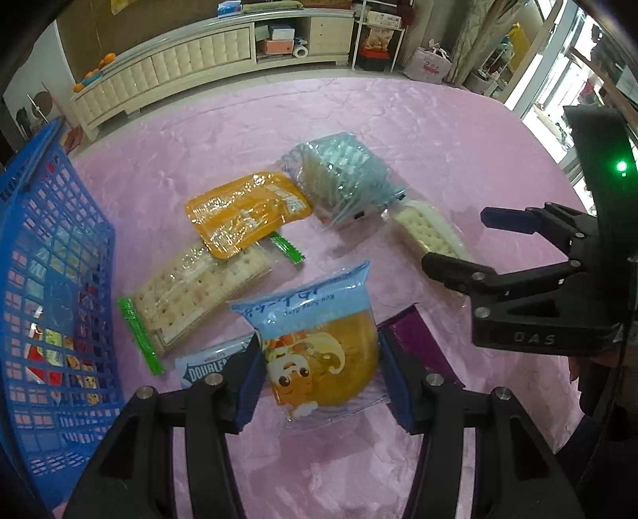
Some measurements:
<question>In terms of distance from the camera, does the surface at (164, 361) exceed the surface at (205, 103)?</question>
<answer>No.</answer>
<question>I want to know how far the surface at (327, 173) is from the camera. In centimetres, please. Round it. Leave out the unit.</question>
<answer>17</answer>
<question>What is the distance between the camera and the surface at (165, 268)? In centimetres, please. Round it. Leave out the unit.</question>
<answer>15</answer>
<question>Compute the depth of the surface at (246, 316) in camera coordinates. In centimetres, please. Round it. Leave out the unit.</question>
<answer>10</answer>
